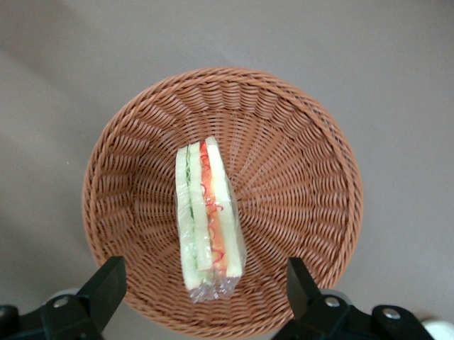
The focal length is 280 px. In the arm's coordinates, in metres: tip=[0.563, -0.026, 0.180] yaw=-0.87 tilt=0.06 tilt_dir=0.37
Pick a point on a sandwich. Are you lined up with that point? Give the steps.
Sandwich: pixel (206, 212)
Where the gripper would land: (212, 226)
Gap right in the image: about -0.006 m
Gap up in the image: about 0.009 m
Image right, in the arm's axes = (cos(yaw), sin(yaw)) = (cos(-0.87), sin(-0.87)) = (0.645, -0.764)
Image up, in the arm's axes = (-sin(yaw), cos(yaw)) = (0.764, 0.645)
Move = gap right * image right + gap up * image up = -0.006 * (0.645, -0.764) + 0.009 * (0.764, 0.645) = (0.003, 0.010) m
New position = tip + move = (0.563, -0.026) + (0.003, 0.010) = (0.566, -0.016) m
Length of the move = sqrt(0.003^2 + 0.010^2) = 0.010 m
Lined up (within 0.02 m)? 0.010 < 0.02, so yes
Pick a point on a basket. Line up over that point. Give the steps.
Basket: pixel (298, 177)
Where the gripper would land: (212, 226)
Gap right in the image: about 0.097 m
Gap up in the image: about 0.030 m
Image right, in the arm's axes = (cos(yaw), sin(yaw)) = (cos(-0.87), sin(-0.87)) = (0.645, -0.764)
Image up, in the arm's axes = (-sin(yaw), cos(yaw)) = (0.764, 0.645)
Move = gap right * image right + gap up * image up = 0.097 * (0.645, -0.764) + 0.030 * (0.764, 0.645) = (0.085, -0.055) m
New position = tip + move = (0.563, -0.026) + (0.085, -0.055) = (0.648, -0.081) m
Length of the move = sqrt(0.085^2 + (-0.055)^2) = 0.101 m
Lined up to begin with (within 0.02 m)? 0.101 >= 0.02, so no
